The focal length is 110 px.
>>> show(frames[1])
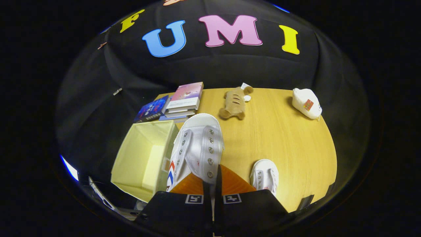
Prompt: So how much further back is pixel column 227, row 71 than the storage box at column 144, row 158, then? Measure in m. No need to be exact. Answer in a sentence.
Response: Behind the storage box at column 144, row 158, at a greater camera distance, sits pixel column 227, row 71, by 0.28 m.

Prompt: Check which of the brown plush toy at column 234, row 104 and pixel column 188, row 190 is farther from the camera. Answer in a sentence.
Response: Between the brown plush toy at column 234, row 104 and pixel column 188, row 190, the one lying at greater depth is the brown plush toy at column 234, row 104.

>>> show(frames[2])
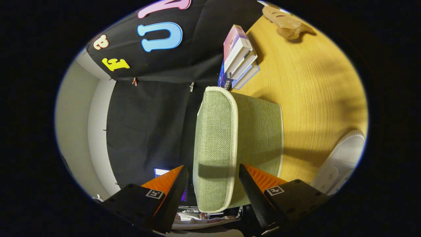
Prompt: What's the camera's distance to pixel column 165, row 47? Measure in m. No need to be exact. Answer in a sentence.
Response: The range from the camera to pixel column 165, row 47 is 0.52 m.

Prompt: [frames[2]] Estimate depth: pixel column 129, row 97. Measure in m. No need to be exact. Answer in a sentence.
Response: Judging by eye, pixel column 129, row 97 is 1.00 m from the camera.

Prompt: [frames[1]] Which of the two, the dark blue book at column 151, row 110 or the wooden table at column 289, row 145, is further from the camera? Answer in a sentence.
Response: Measured from the camera, the farther of the dark blue book at column 151, row 110 and the wooden table at column 289, row 145 is the dark blue book.

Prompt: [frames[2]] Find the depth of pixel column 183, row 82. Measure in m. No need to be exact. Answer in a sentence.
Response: The camera sees pixel column 183, row 82 at a depth of 1.04 m.

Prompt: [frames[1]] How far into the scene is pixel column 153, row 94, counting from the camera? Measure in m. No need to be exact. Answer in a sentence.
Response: Pixel column 153, row 94 lies at roughly 0.88 m from the camera.

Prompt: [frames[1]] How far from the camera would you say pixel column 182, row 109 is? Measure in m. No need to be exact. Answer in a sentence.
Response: Pixel column 182, row 109 lies at roughly 0.48 m from the camera.

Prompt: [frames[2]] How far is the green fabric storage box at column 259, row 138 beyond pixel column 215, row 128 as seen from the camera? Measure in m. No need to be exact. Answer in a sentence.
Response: The extra depth of the green fabric storage box at column 259, row 138 over pixel column 215, row 128 is 0.04 m.

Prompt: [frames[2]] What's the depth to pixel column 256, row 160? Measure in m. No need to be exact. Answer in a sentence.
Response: In camera coordinates, pixel column 256, row 160 has a depth of 0.17 m.

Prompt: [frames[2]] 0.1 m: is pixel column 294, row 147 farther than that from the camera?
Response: Yes.

